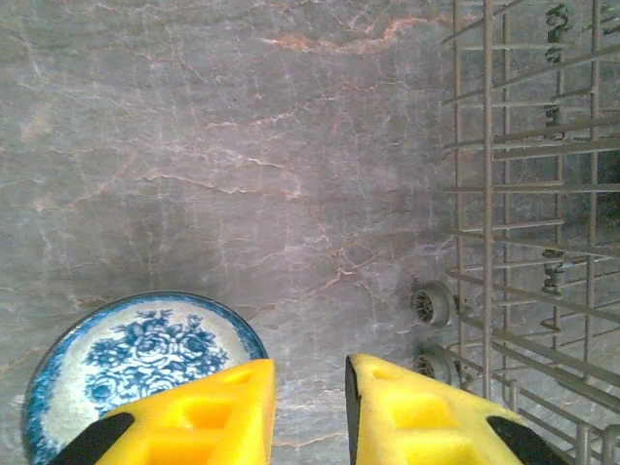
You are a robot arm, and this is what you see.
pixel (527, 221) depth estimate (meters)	0.346
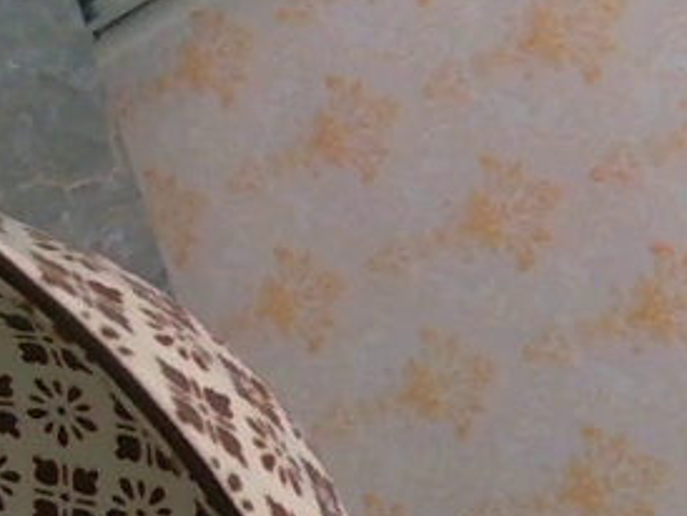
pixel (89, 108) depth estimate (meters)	0.487
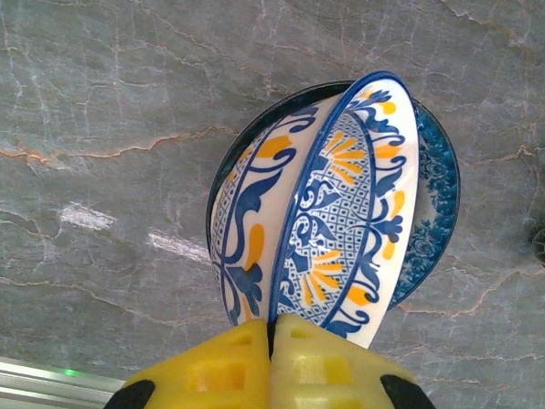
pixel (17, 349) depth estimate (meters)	0.208
